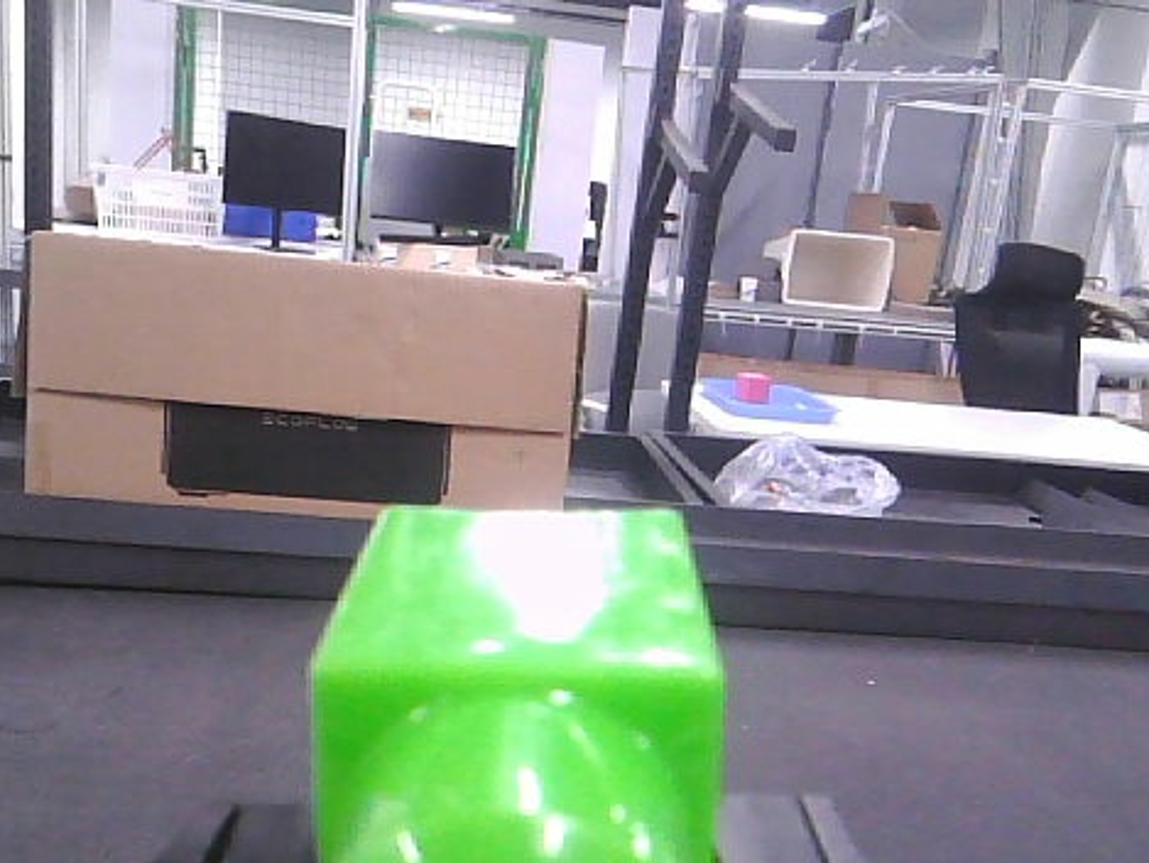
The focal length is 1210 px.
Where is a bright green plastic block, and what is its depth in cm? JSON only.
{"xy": [513, 712], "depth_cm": 9.1}
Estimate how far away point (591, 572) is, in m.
0.105
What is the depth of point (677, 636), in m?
0.098
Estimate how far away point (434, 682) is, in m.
0.093
